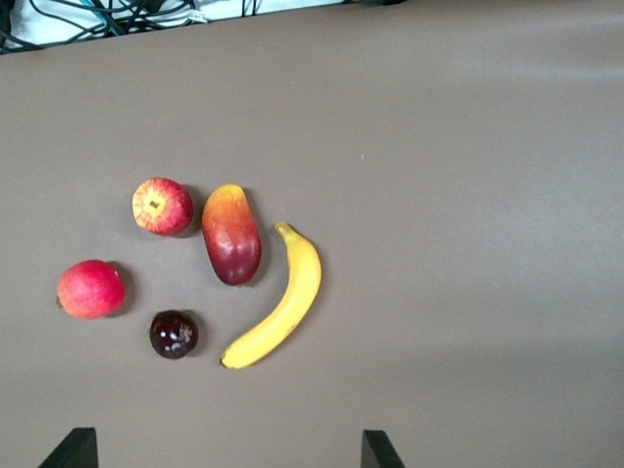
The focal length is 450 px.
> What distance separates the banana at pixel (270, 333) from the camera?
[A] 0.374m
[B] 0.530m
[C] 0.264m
[B] 0.530m
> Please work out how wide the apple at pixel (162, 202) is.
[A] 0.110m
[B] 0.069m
[B] 0.069m
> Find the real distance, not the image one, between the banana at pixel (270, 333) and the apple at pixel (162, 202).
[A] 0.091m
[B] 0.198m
[B] 0.198m
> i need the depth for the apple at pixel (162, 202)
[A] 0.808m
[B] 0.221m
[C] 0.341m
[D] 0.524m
[D] 0.524m
